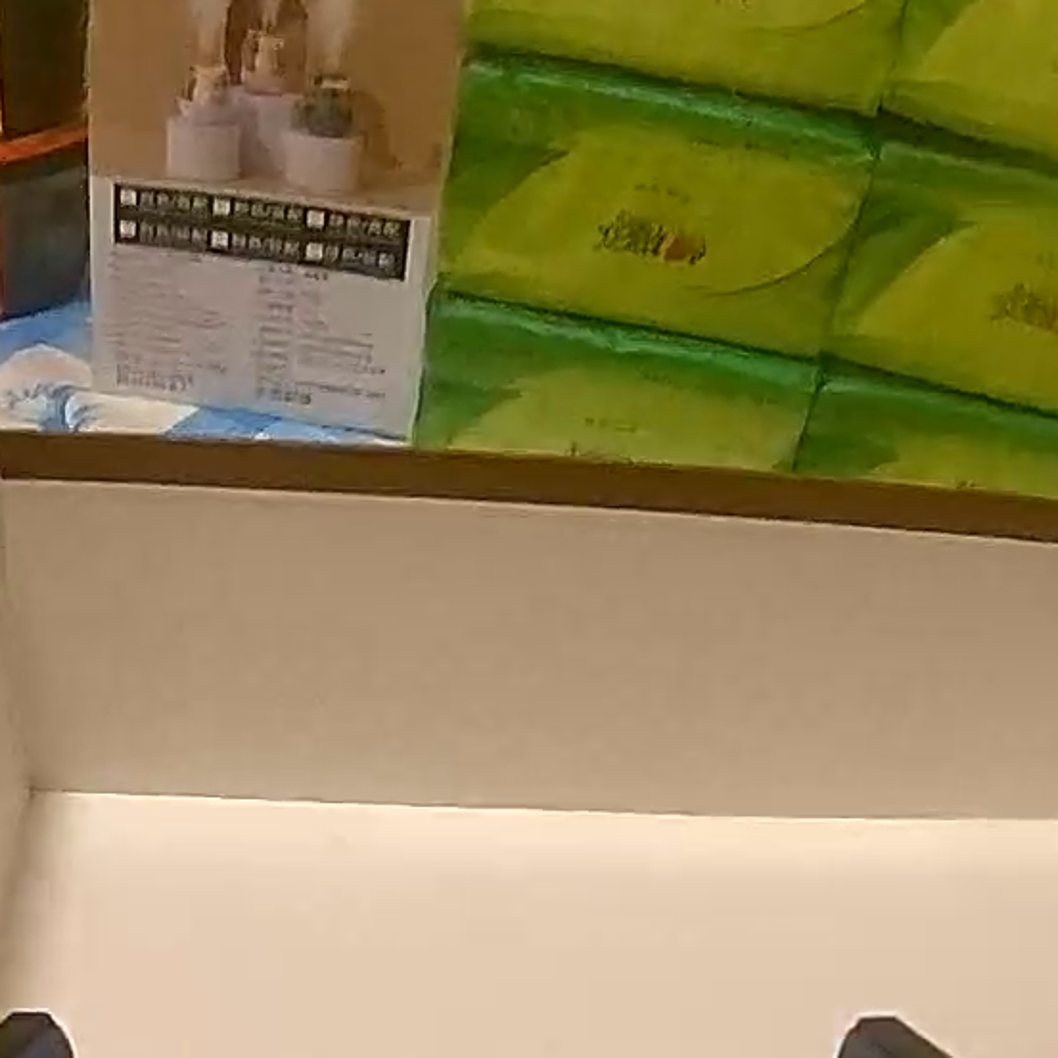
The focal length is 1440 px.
To get the green tissue pack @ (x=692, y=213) out of the picture by the longest sideways route, do I slide it right or left?
left
Would cropping away the right half of this picture keep the green tissue pack in view?
no
